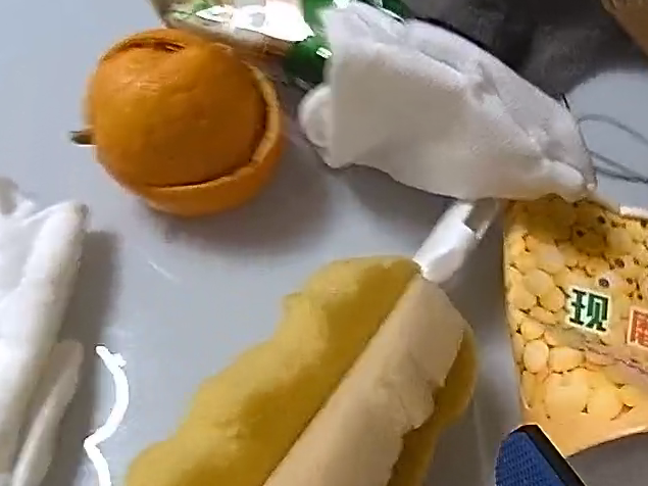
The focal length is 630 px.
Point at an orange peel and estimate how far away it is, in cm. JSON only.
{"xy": [181, 126], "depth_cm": 17.3}
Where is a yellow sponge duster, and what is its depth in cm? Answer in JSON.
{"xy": [293, 473], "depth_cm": 11.0}
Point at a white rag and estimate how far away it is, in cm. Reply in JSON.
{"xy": [446, 115], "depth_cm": 14.1}
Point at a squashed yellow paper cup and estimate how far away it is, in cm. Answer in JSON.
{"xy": [640, 330], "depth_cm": 13.7}
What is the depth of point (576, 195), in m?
0.137
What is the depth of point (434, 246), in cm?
15.9
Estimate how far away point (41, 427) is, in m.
0.161
